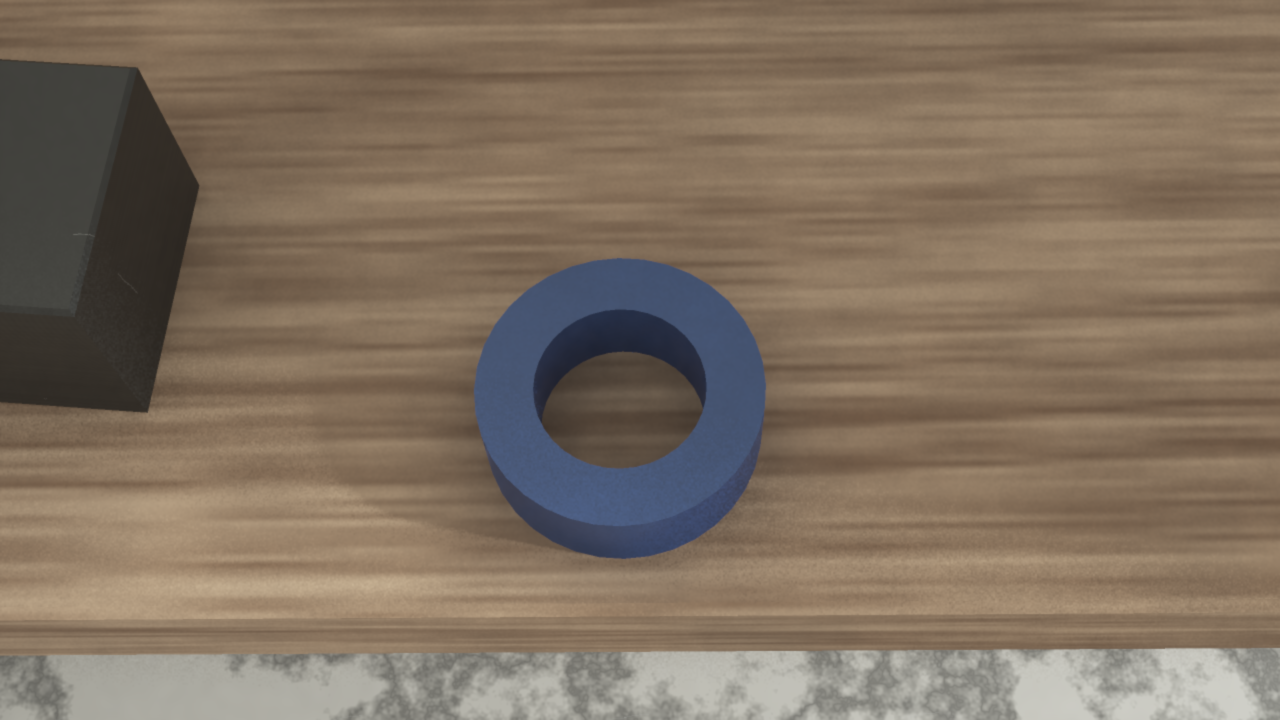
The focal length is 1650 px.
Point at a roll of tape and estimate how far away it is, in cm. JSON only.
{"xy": [599, 326], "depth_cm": 31.6}
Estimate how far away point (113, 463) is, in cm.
32.0
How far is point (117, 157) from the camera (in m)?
0.299
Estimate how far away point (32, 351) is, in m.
0.300
